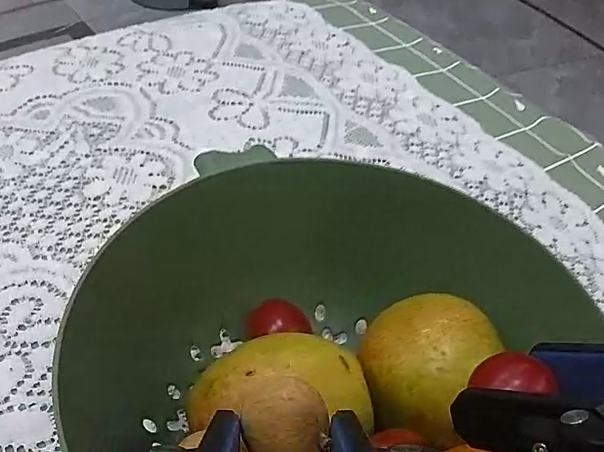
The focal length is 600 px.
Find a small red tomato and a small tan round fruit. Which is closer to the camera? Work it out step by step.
Small red tomato: at (277, 315), depth ≈ 25.9 cm
Small tan round fruit: at (281, 415), depth ≈ 15.4 cm
Comparison: 15.4 < 25.9
Closer to the camera: small tan round fruit
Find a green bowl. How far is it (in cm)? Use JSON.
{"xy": [343, 239], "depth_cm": 26.5}
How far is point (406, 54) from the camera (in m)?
0.522
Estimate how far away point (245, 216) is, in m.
0.244
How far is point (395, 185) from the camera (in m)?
0.250
